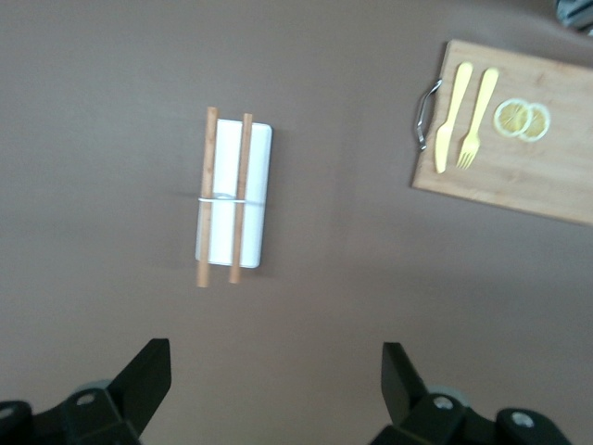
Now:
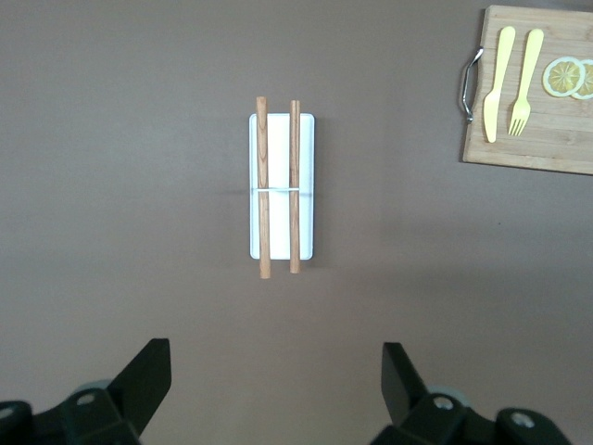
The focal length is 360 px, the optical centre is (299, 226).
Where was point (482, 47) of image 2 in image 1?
[440, 79]
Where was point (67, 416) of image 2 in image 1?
on the gripper
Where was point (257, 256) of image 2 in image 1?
[199, 261]
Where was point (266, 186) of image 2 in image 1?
[210, 197]
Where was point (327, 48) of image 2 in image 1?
[291, 61]
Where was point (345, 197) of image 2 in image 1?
[295, 209]
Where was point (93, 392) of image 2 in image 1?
on the gripper
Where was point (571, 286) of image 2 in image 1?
[500, 315]
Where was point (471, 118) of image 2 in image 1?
[424, 146]
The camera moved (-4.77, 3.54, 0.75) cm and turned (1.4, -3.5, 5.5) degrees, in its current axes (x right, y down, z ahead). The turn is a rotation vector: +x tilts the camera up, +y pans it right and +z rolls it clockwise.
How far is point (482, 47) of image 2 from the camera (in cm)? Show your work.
In image 1: (440, 79)
Lens distortion: small
With the camera's turn undone = (440, 79) rotated by (-1.4, 3.5, -5.5) degrees = (450, 72)
Shift in x = 450 − 482 = -32 px
Pixels from centre = 450 − 299 = 151 px
Depth = (focal length × move right − pixels from centre × move ahead) ÷ shift = (360 × (-4.77) − 151 × 0.75) ÷ (-32) = (-1717.2 − 113.25) ÷ (-32) = -1830.45 ÷ (-32) = 57.2 cm
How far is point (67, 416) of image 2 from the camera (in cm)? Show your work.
In image 1: it moves with the camera, so can't triangulate
Estimated depth ≈ 10.0 cm
